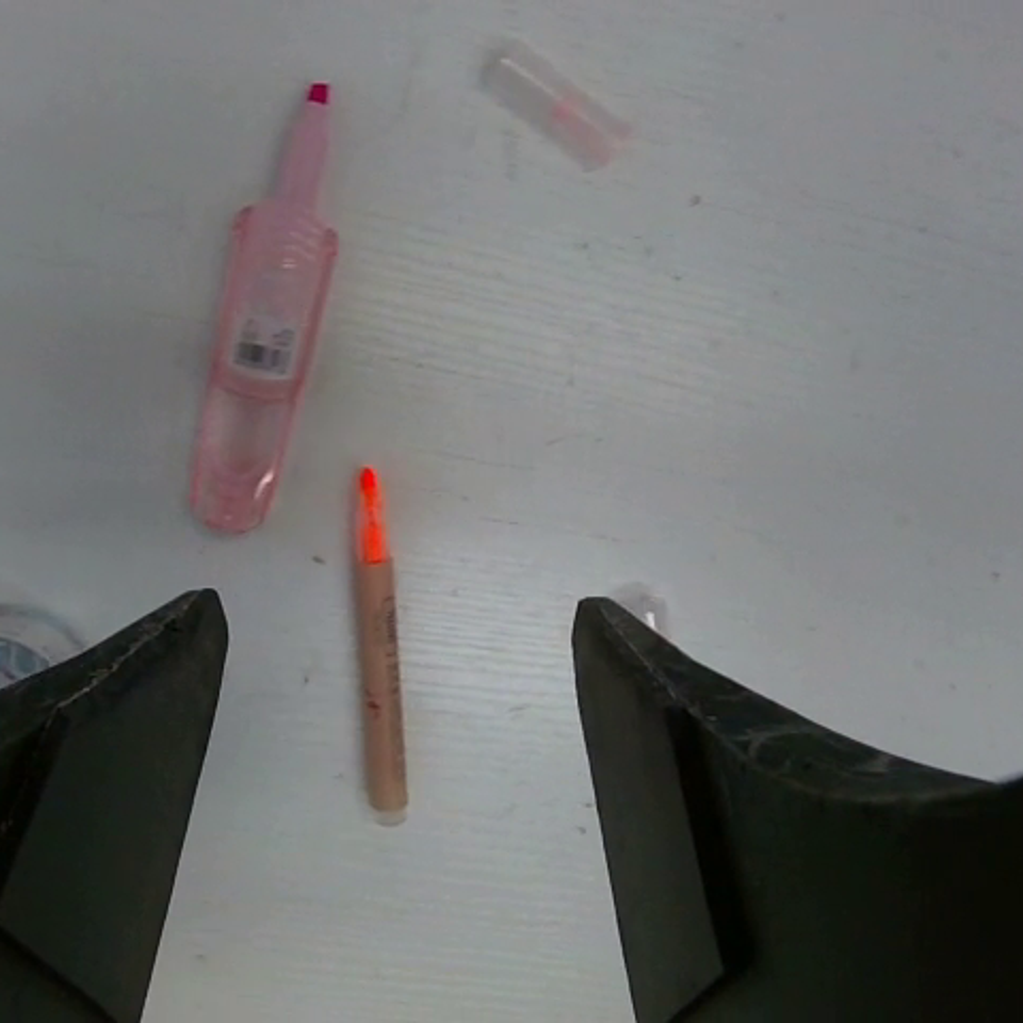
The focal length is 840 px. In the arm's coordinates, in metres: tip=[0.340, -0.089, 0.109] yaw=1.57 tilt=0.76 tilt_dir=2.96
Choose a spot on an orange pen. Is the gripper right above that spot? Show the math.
Orange pen: at (378, 612)
Spot straight below the gripper: (353, 536)
Gap right in the picture ~ 0.007 m
Gap up in the picture ~ -0.021 m
Picture right, in the arm's axes = (cos(yaw), sin(yaw)) = (cos(1.57), sin(1.57)) = (0.001, 1.000)
Picture up, in the arm's axes = (-sin(yaw), cos(yaw)) = (-1.000, 0.001)
Move = gap right * picture right + gap up * picture up = 0.007 * (0.001, 1.000) + (-0.021) * (-1.000, 0.001) = (0.021, 0.007) m
Goal = tip + move = (0.340, -0.089) + (0.021, 0.007) = (0.361, -0.082) m
Length of the move = sqrt(0.021**2 + 0.007**2) = 0.022 m
Lined up (within 0.02 m)? 0.022 >= 0.02, so no
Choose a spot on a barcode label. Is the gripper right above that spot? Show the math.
Barcode label: at (263, 350)
Spot straight below the gripper: (353, 536)
Gap right in the picture ~ -0.023 m
Gap up in the picture ~ 0.051 m
Picture right, in the arm's axes = (cos(yaw), sin(yaw)) = (cos(1.57), sin(1.57)) = (0.001, 1.000)
Picture up, in the arm's axes = (-sin(yaw), cos(yaw)) = (-1.000, 0.001)
Move = gap right * picture right + gap up * picture up = -0.023 * (0.001, 1.000) + 0.051 * (-1.000, 0.001) = (-0.051, -0.023) m
Goal = tip + move = (0.340, -0.089) + (-0.051, -0.023) = (0.289, -0.112) m
Length of the move = sqrt((-0.051)**2 + (-0.023)**2) = 0.056 m
Lined up (within 0.02 m)? 0.056 >= 0.02, so no
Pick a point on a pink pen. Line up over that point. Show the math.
Pink pen: at (278, 275)
Spot straight below the gripper: (353, 536)
Gap right in the picture ~ -0.019 m
Gap up in the picture ~ 0.070 m
Picture right, in the arm's axes = (cos(yaw), sin(yaw)) = (cos(1.57), sin(1.57)) = (0.001, 1.000)
Picture up, in the arm's axes = (-sin(yaw), cos(yaw)) = (-1.000, 0.001)
Move = gap right * picture right + gap up * picture up = -0.019 * (0.001, 1.000) + 0.070 * (-1.000, 0.001) = (-0.070, -0.019) m
Goal = tip + move = (0.340, -0.089) + (-0.070, -0.019) = (0.270, -0.108) m
Length of the move = sqrt((-0.070)**2 + (-0.019)**2) = 0.073 m
Lined up to begin with (within 0.02 m)? 0.073 >= 0.02, so no
